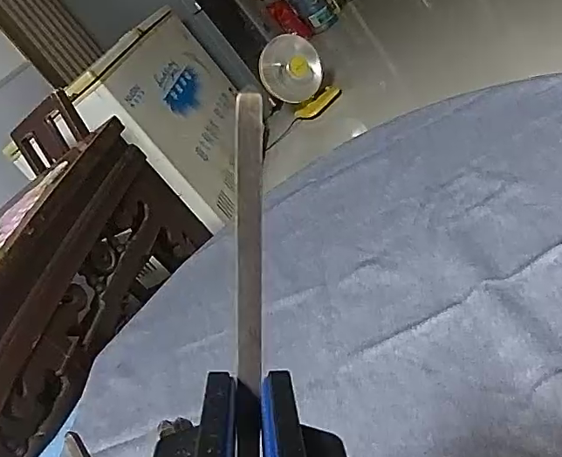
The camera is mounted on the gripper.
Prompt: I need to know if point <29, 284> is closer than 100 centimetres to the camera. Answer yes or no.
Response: yes

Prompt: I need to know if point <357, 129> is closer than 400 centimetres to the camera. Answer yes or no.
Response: yes

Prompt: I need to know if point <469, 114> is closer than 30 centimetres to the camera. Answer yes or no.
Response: no

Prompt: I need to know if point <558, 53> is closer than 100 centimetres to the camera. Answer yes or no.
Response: no

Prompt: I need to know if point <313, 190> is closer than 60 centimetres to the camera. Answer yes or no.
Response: no

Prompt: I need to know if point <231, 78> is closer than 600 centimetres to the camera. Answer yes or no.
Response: yes

